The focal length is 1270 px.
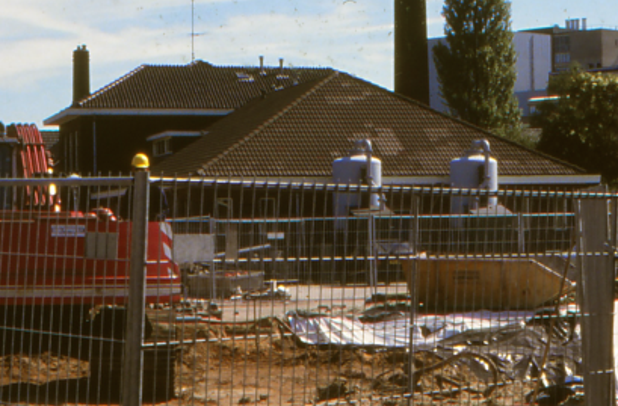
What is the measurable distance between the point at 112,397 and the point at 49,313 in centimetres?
46

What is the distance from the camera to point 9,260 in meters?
6.11

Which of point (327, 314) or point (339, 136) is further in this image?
point (339, 136)

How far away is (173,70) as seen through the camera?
61155mm

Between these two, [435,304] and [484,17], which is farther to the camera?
[484,17]

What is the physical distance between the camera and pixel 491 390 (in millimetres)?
6387

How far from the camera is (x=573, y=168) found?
4071 centimetres

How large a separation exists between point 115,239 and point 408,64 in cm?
5349

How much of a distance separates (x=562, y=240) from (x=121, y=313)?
227 cm

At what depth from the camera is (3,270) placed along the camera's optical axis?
19.8ft

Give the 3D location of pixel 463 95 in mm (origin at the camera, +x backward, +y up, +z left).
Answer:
(-63540, 5392, -7741)

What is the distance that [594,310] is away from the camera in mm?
6560

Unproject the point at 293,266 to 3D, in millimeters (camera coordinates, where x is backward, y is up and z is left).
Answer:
(-5387, -268, 61)

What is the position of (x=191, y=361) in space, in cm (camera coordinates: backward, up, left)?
(-521, -64, 47)

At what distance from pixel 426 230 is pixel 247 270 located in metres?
1.02

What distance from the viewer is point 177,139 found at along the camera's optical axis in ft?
181

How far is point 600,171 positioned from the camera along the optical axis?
4289 centimetres

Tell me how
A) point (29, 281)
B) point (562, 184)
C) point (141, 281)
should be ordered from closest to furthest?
point (141, 281)
point (29, 281)
point (562, 184)

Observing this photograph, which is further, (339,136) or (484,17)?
(484,17)

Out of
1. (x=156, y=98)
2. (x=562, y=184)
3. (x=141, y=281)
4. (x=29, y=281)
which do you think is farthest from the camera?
(x=156, y=98)

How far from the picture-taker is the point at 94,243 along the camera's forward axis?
591cm

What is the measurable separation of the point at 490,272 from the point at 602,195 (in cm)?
86

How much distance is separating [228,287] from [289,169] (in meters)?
35.6
